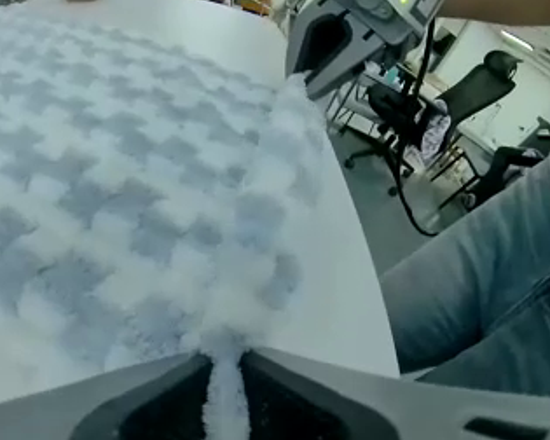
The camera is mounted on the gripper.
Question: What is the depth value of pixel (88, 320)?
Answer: 0.100 m

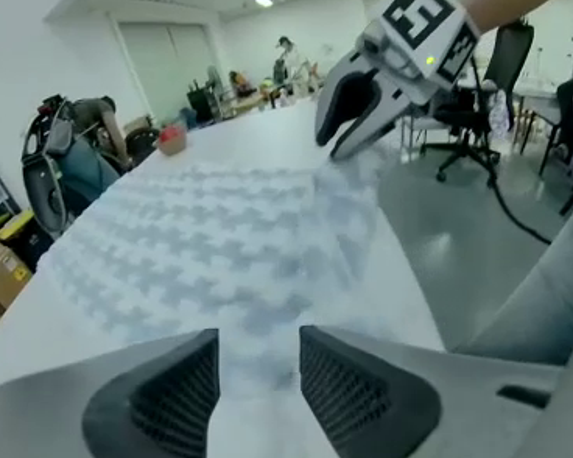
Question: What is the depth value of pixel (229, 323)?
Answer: 0.183 m

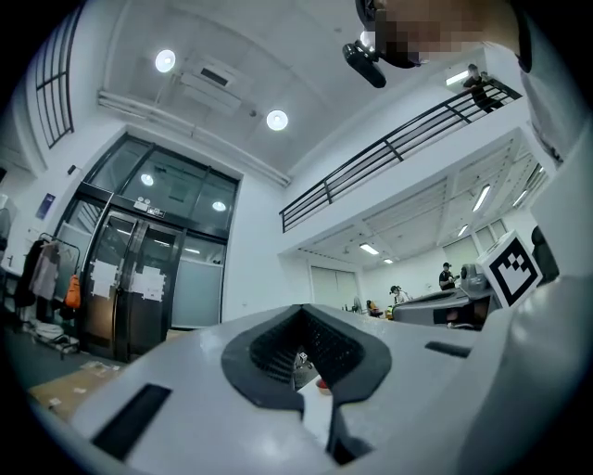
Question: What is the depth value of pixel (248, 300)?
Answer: 2.585 m

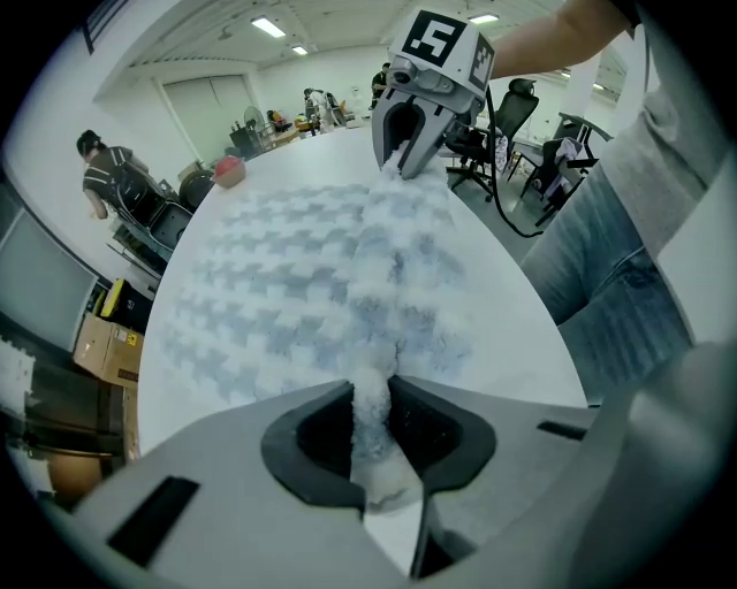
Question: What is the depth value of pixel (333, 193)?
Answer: 0.239 m

